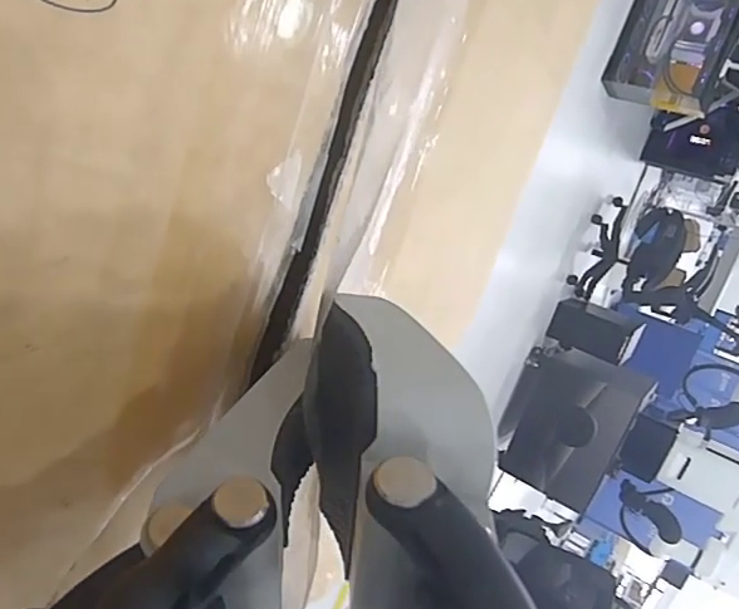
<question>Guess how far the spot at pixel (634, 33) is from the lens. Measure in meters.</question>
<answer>2.596m</answer>
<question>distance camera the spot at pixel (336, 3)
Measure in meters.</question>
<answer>0.111m</answer>
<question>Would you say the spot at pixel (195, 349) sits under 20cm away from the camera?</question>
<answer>yes</answer>
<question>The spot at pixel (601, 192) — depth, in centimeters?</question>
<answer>337.5cm</answer>
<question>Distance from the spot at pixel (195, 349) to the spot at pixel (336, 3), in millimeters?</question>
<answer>68mm</answer>
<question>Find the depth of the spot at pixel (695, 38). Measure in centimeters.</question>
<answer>253.3cm</answer>
